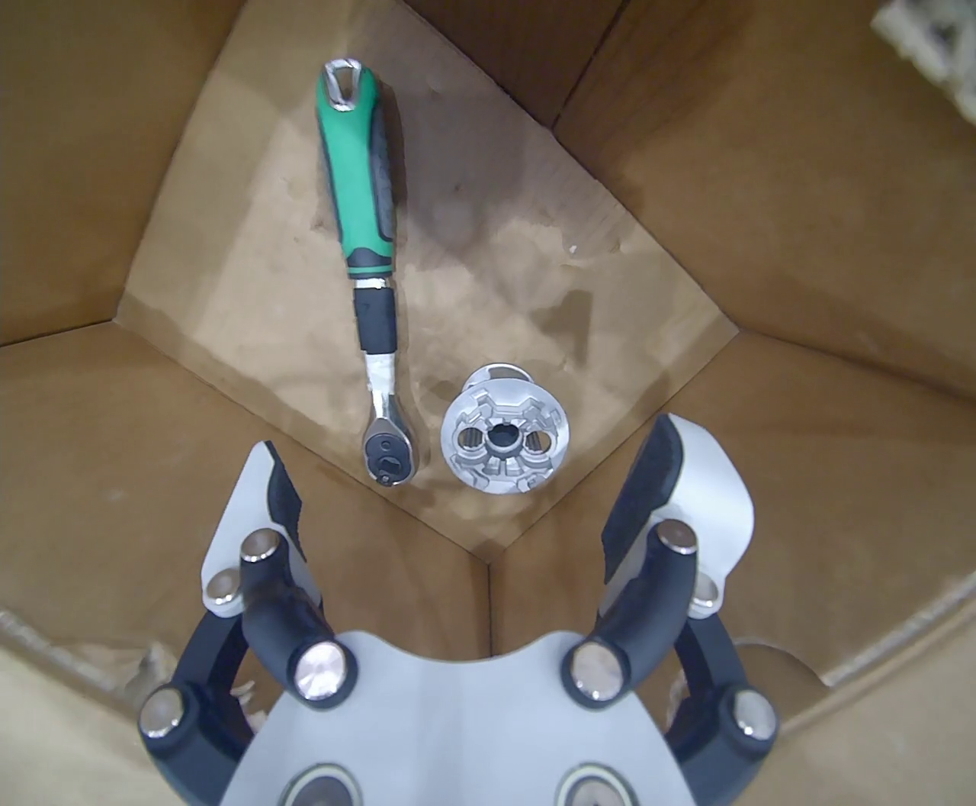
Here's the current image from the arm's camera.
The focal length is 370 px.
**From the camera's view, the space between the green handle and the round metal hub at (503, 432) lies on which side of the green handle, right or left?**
right

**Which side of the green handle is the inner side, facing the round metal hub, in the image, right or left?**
right

